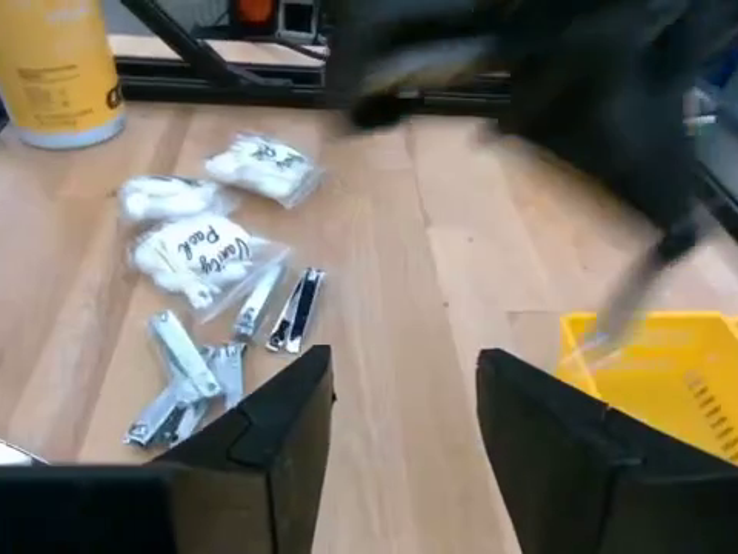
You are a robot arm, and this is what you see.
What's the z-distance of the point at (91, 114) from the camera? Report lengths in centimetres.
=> 47.0 cm
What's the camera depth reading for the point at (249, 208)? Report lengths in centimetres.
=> 44.7 cm
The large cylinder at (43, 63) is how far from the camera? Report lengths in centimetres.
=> 42.2 cm
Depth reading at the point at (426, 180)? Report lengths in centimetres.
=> 50.6 cm
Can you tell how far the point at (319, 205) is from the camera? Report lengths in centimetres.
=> 46.0 cm
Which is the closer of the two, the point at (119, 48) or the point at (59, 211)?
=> the point at (59, 211)
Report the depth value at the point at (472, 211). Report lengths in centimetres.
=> 47.6 cm
